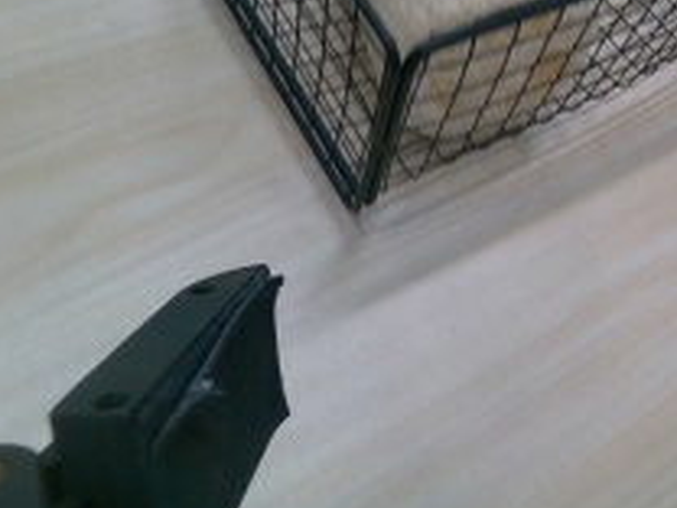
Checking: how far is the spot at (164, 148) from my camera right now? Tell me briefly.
The scene depth at the spot at (164, 148) is 8.8 inches.

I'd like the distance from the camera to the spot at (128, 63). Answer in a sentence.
Seen from the camera, the spot at (128, 63) lies at a depth of 9.2 inches.

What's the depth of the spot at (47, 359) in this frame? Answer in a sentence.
Looking through the camera, the spot at (47, 359) is about 7.8 inches away.

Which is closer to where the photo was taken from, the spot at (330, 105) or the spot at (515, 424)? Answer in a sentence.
In this photo, of the spot at (330, 105) and the spot at (515, 424), the one closer to the camera is the spot at (515, 424).

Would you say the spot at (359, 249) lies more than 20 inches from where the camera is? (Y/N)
N

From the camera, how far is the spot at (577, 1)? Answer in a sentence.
Seen from the camera, the spot at (577, 1) lies at a depth of 6.1 inches.

